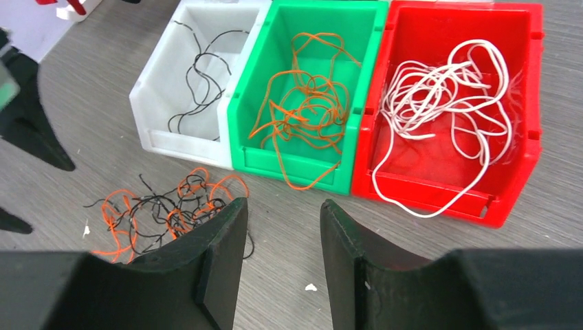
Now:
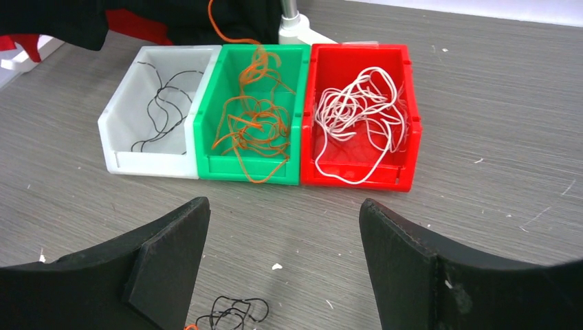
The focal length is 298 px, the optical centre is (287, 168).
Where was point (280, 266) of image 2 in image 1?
[314, 288]
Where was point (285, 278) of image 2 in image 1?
[318, 303]
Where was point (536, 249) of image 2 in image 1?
out of view
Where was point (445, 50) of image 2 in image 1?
out of view
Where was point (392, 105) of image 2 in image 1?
[498, 102]
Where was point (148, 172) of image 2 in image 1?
[181, 155]
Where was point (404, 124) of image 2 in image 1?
[512, 134]
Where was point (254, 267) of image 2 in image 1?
[285, 282]
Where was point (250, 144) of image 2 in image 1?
[296, 130]
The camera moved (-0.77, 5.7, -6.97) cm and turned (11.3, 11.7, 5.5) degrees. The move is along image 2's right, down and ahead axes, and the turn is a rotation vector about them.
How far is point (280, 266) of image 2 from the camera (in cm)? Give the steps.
In image 1: (314, 288)
Lens distortion: small
Corrected for the turn = (314, 288) rotated by (-11.3, -11.7, -5.5) degrees = (268, 362)
Disparity in y = 362 − 266 = 96 px
Pixels from centre = 362 − 168 = 194 px
Depth = (focal length × move down − pixels from centre × move ahead) ÷ disparity = (298 × 5.7 − 194 × (-6.97)) ÷ 96 = (1698.6 − (-1352.18)) ÷ 96 = 3050.78 ÷ 96 = 31.8 cm
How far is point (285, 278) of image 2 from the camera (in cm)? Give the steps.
In image 1: (318, 303)
Lens distortion: small
Corrected for the turn = (318, 303) rotated by (-11.3, -11.7, -5.5) degrees = (274, 380)
Disparity in y = 380 − 278 = 102 px
Pixels from centre = 380 − 168 = 212 px
Depth = (focal length × move down − pixels from centre × move ahead) ÷ disparity = (298 × 5.7 − 212 × (-6.97)) ÷ 102 = (1698.6 − (-1477.64)) ÷ 102 = 3176.24 ÷ 102 = 31.1 cm
